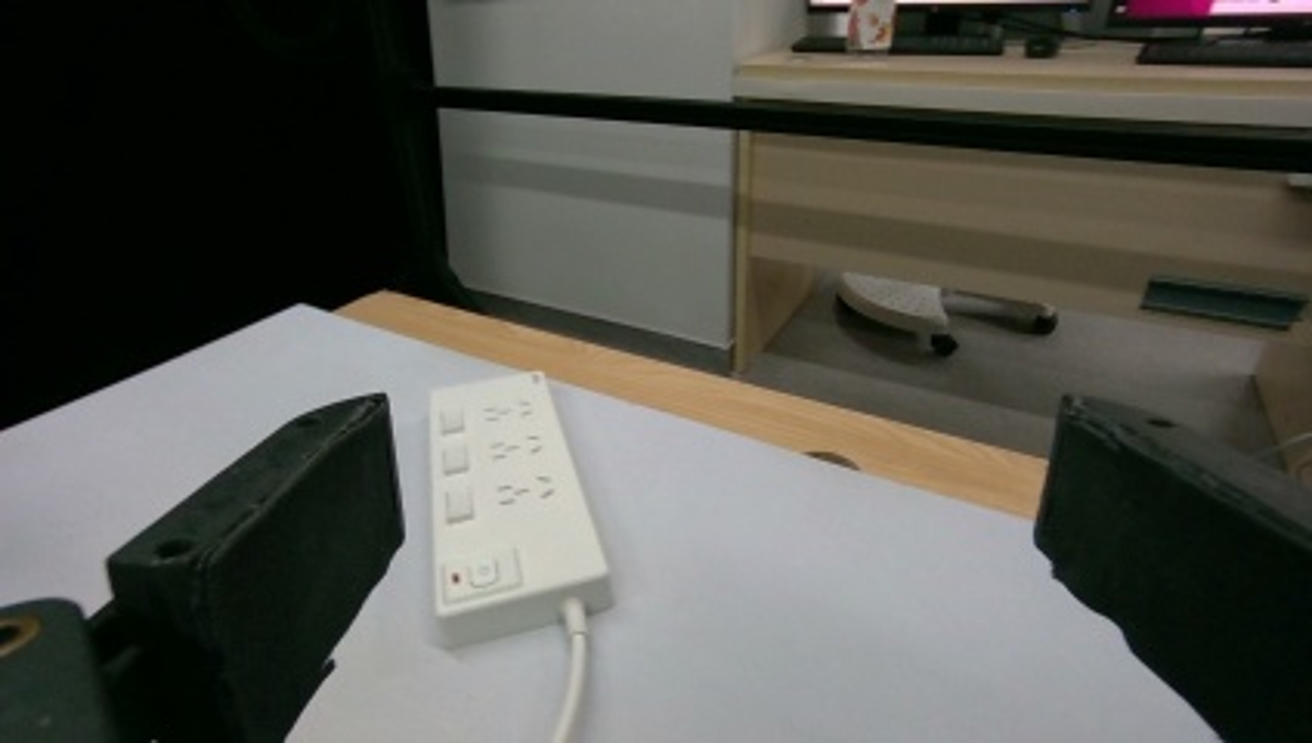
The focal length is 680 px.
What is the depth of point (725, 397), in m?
0.552
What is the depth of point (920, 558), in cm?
36.8
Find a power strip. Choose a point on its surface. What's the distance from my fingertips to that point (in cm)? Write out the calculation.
Where the fingertips would meet: at (708, 410), depth ≈ 11.2 cm
Power strip: at (518, 546), depth ≈ 35.3 cm
Ahead = object depth - fingertip depth = 35.3 - 11.2 = 24.1 cm
Right of the fingertips ≈ -8.0 cm
Down from the fingertips ≈ 8.6 cm
Total distance = √(ahead² + right² + down²) = √(24.1² + (-8.0)² + 8.6²) = 26.8 cm
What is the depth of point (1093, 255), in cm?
125.7
